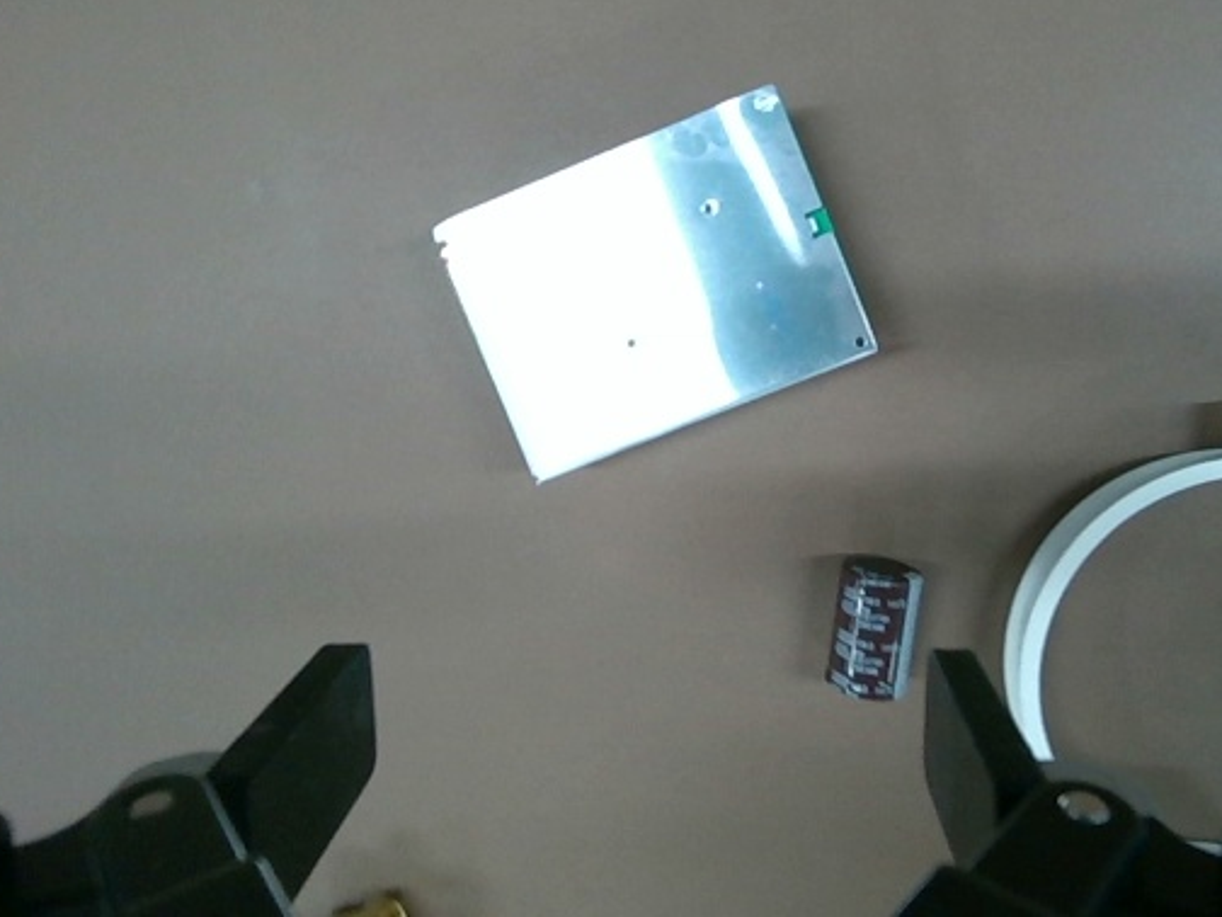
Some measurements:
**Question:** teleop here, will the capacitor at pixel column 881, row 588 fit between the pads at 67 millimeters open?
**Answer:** Yes

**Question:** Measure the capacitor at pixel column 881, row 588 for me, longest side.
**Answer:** 49 millimeters

